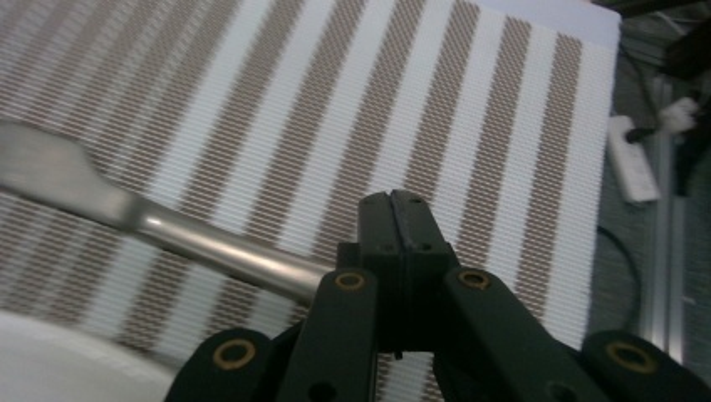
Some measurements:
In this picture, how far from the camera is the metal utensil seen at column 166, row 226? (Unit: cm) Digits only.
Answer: 11.3
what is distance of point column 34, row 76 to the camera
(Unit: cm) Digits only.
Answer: 12.0
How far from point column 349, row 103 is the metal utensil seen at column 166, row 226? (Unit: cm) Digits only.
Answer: 7.4
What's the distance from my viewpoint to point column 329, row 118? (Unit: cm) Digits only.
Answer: 12.9
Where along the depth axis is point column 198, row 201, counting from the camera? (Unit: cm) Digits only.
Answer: 11.6
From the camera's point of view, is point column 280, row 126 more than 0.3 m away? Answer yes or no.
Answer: no
